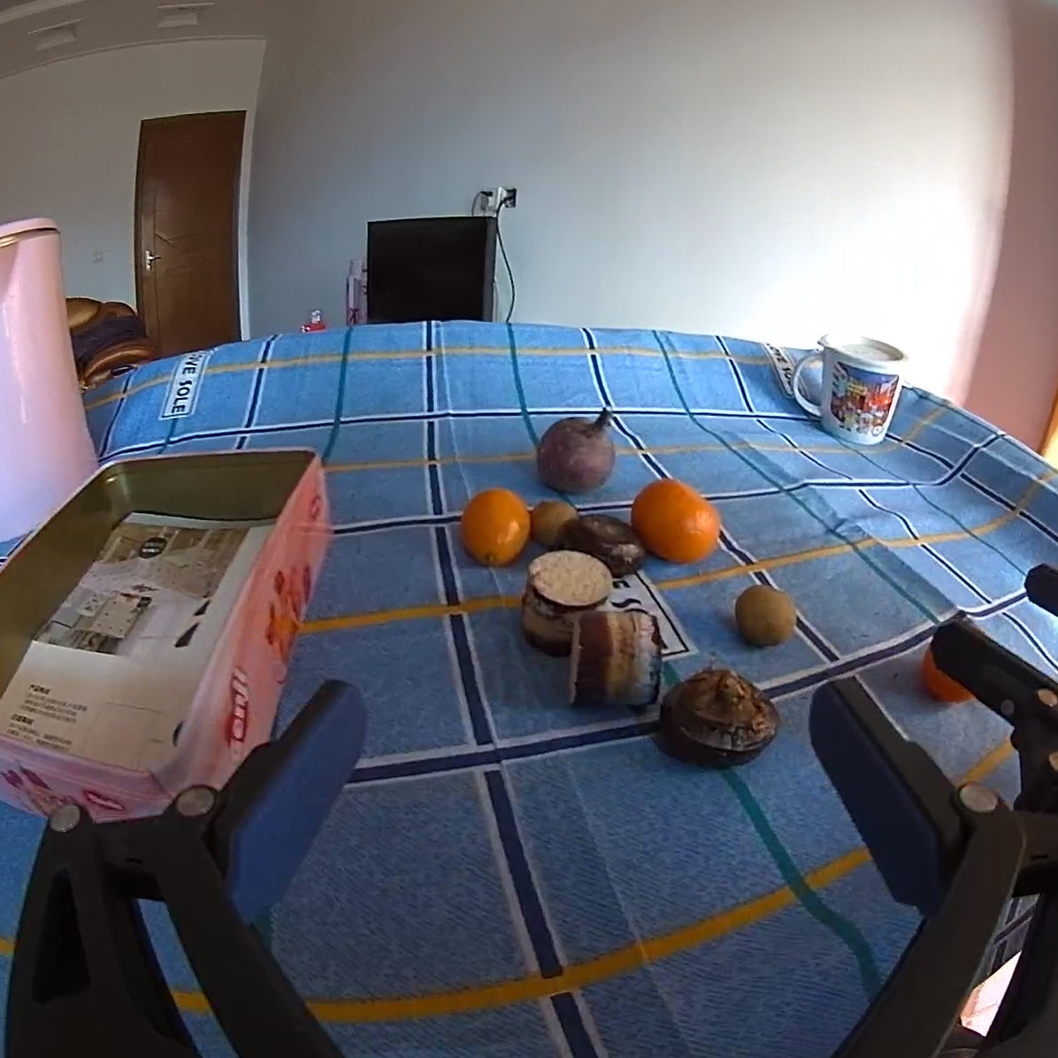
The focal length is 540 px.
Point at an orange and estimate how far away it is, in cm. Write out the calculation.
Pixel: (673, 518)
Endpoints: (641, 492), (709, 553)
Span in pixels = √((709 - 641)² + (553 - 492)²) = 91 px
Actual span ≈ 4.6 cm
Depth = focal length × actual span / span in pixels = 540 × 4.6 / 91 = 27.3 cm
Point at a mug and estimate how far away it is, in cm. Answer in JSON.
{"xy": [855, 406], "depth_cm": 48.6}
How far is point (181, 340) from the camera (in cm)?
313.6
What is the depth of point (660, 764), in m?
0.170
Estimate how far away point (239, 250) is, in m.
3.206
